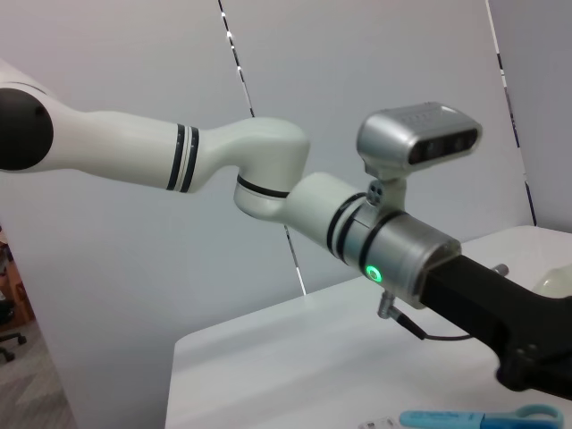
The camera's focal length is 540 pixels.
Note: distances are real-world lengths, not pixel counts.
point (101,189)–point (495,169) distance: 62.1 cm.
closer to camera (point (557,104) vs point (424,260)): Point (424,260).
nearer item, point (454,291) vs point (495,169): Point (454,291).
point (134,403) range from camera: 85.0 cm.
